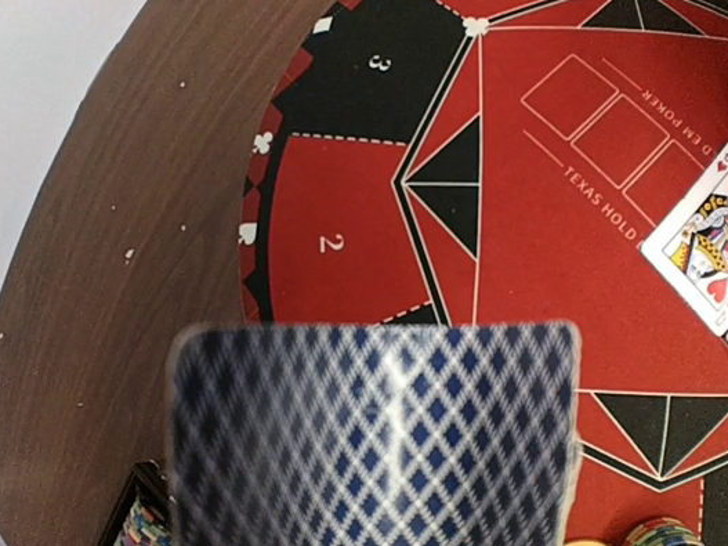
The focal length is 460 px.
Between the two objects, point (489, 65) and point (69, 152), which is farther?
point (69, 152)

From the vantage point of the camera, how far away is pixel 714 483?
0.167 m

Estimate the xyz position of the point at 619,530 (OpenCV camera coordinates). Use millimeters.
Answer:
(124, 125, 179)

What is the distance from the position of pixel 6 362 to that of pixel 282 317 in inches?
12.84

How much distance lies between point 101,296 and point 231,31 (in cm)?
22.8

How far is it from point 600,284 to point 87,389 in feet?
1.158

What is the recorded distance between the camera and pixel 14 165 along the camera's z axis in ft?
1.153

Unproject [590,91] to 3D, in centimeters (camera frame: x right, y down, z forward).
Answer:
(12.4, -9.8, 22.0)

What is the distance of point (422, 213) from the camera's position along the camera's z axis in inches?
9.49

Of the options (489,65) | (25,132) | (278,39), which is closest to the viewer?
(489,65)

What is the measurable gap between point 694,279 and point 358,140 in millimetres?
197

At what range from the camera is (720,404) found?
0.569ft

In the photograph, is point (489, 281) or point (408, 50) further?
point (408, 50)

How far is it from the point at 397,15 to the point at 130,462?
0.354 m

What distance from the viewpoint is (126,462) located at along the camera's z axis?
0.284m

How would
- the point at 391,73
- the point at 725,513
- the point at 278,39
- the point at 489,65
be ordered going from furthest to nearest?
the point at 278,39 > the point at 391,73 > the point at 489,65 > the point at 725,513

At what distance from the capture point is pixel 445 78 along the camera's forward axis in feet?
0.821

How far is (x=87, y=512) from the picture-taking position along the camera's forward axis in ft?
0.957

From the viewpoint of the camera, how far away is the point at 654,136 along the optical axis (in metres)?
0.205

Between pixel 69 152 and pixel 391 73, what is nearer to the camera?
pixel 391 73

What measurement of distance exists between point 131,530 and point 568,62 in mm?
370

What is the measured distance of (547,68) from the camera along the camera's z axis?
0.756 ft

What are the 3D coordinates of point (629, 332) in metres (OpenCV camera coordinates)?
(0.127, 0.029, 0.196)
